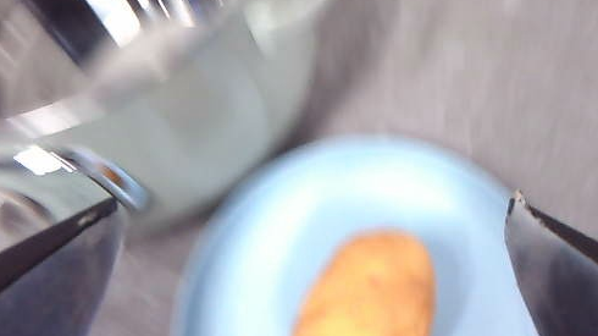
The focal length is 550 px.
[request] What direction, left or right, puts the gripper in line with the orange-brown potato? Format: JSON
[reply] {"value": "right"}
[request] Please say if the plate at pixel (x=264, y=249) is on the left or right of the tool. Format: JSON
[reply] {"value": "left"}
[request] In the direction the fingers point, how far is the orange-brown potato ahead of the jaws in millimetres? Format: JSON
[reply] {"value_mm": 78}
